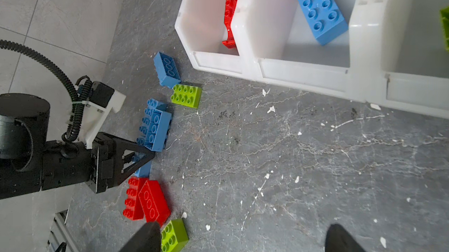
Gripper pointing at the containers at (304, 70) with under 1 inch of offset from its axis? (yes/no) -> No.
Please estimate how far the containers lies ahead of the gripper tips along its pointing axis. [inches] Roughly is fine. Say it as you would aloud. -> Six inches.
